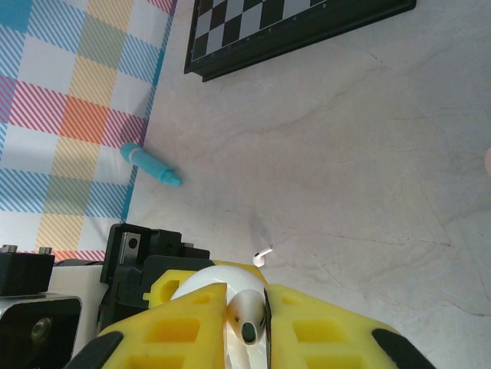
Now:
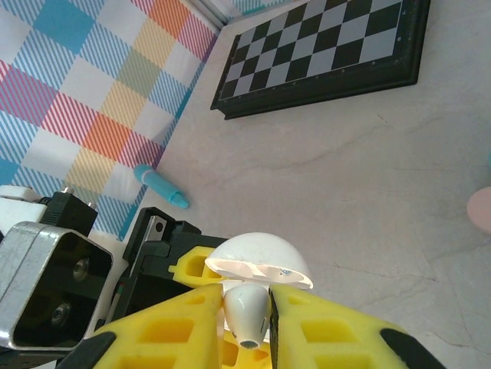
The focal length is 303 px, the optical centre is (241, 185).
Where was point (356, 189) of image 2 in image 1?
[353, 148]
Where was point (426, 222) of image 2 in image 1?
[436, 180]
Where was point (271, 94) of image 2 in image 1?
[247, 46]
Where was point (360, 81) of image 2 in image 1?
[346, 16]
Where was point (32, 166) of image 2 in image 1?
[13, 166]
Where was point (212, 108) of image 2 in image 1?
[185, 71]
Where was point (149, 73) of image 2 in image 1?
[113, 40]
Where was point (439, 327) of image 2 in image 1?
[457, 296]
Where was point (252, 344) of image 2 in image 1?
moved
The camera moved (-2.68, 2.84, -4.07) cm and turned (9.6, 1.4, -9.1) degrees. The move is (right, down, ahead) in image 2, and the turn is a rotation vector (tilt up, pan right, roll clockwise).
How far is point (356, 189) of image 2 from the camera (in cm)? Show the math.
Same point in image 1: (353, 148)
Lens distortion: small
With the camera's turn undone = (353, 148) rotated by (-9.6, -1.4, 9.1) degrees = (345, 216)
Disparity in y = 216 - 189 = 27 px
Pixels from centre = 216 - 185 = 31 px
Depth = (focal length · move down - pixels from centre · move ahead) / disparity = (303 · 2.84 - 31 · (-4.07)) / 27 = (860.52 - (-126.17)) / 27 = 986.69 / 27 = 36.5 cm
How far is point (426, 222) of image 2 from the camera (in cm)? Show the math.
Same point in image 1: (436, 180)
Lens distortion: small
With the camera's turn undone = (436, 180) rotated by (-9.6, -1.4, 9.1) degrees = (424, 261)
Disparity in y = 261 - 222 = 39 px
Pixels from centre = 261 - 185 = 76 px
Depth = (focal length · move down - pixels from centre · move ahead) / disparity = (303 · 2.84 - 76 · (-4.07)) / 39 = (860.52 - (-309.32)) / 39 = 1169.84 / 39 = 30.0 cm
